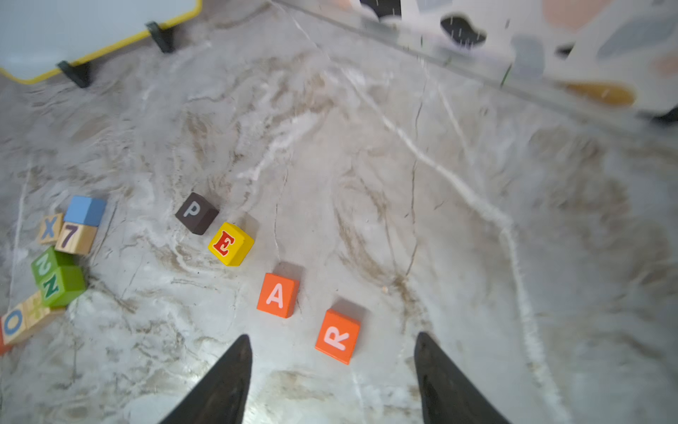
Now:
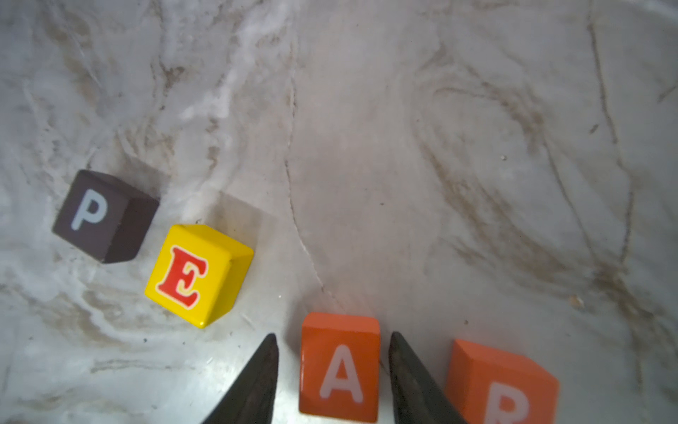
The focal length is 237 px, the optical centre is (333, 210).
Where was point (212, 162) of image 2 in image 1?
[245, 198]
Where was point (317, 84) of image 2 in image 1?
[297, 173]
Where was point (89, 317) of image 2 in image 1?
[176, 257]
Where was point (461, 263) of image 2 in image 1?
[340, 263]
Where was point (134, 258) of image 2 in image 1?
[202, 234]
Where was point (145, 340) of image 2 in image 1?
[198, 273]
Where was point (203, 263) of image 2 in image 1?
[233, 239]
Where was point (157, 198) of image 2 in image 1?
[218, 210]
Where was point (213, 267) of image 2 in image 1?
[236, 241]
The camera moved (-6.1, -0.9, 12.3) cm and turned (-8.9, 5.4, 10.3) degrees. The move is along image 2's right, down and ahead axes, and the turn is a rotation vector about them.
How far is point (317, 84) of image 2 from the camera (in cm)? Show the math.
Same point in image 1: (297, 173)
Lens distortion: small, but non-square pixels can throw off triangulation
Depth ≈ 10.8 cm
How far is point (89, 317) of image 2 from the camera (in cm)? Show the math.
Same point in image 1: (176, 257)
Lens distortion: small, but non-square pixels can throw off triangulation
Depth ≈ 11.4 cm
